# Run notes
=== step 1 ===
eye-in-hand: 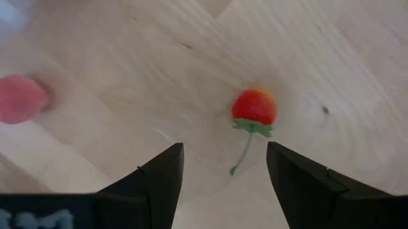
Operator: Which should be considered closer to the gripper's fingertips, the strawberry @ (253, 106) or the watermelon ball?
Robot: the strawberry
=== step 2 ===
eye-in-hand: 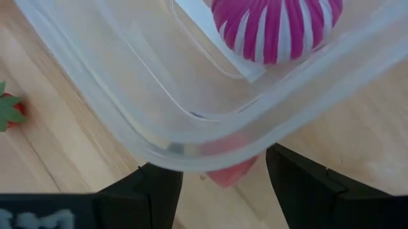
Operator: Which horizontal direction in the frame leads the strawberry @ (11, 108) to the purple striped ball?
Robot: right
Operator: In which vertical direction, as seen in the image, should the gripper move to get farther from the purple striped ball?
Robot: down
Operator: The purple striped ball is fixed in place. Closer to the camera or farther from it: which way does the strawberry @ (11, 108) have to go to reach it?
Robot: closer
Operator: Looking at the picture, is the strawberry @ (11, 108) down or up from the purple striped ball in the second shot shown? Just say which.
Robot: down
